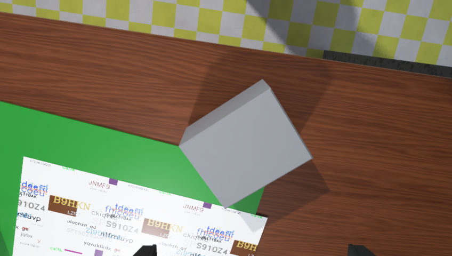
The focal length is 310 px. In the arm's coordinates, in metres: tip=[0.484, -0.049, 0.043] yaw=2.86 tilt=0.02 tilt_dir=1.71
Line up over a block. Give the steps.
Block: at (244, 144)
Spot straight below the gripper: (241, 169)
Error right in the picture ≈ 0.002 m
Error up in the picture ≈ 0.018 m
Picture right, in the arm's axes = (cos(yaw), sin(yaw)) = (cos(2.86), sin(2.86)) = (-0.961, 0.278)
Picture up, in the arm's axes = (-sin(yaw), cos(yaw)) = (-0.278, -0.961)
Move = error right * picture right + error up * picture up = 0.002 * (-0.961, 0.278) + 0.018 * (-0.278, -0.961) = (-0.007, -0.017) m
Goal = tip + move = (0.484, -0.049) + (-0.007, -0.017) = (0.477, -0.066) m
Distance to move = sqrt((-0.007)^2 + (-0.017)^2) = 0.018 m
Lined up before the move (within 0.02 m)? 0.018 < 0.02, so yes
